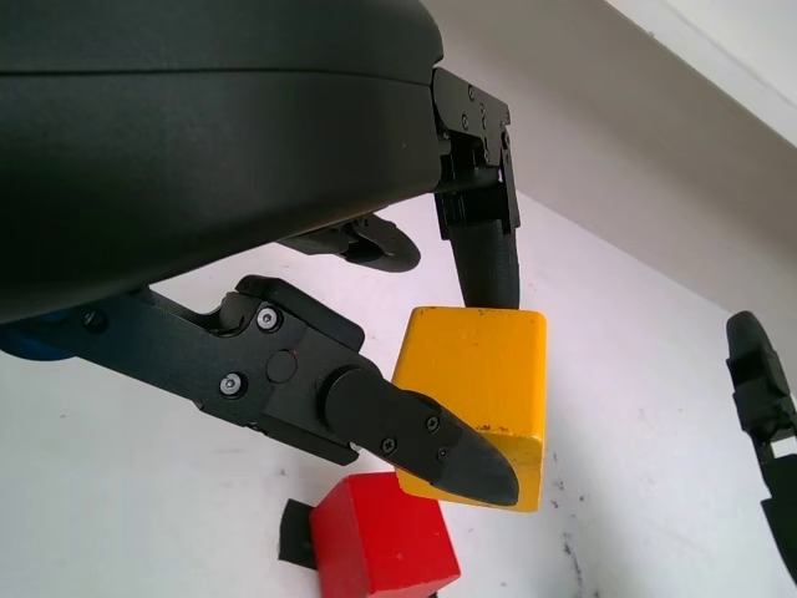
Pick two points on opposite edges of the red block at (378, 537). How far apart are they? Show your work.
Actual size ≈ 6.2 cm
Edge pixels: (313, 547), (447, 528)
Size in pixels = √((447 - 313)² + (547 - 528)²) = 135 px
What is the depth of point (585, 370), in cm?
44.7
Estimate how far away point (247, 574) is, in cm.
20.2
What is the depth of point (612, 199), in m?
0.614
